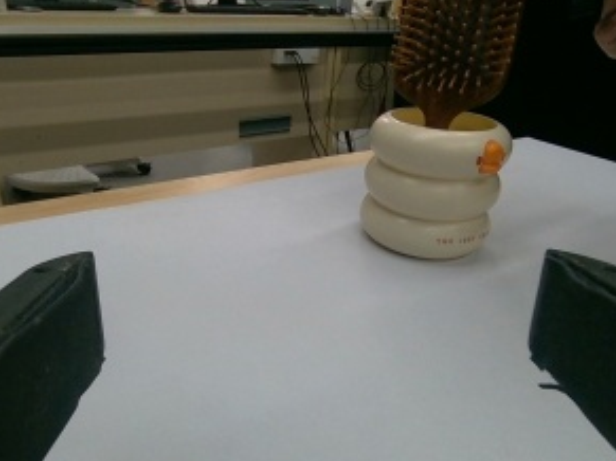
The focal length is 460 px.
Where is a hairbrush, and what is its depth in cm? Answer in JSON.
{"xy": [456, 45], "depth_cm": 32.0}
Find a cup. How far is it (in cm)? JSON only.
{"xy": [435, 185], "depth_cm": 32.4}
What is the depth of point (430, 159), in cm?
31.5
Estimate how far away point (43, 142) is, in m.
1.338
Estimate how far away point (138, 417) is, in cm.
21.5
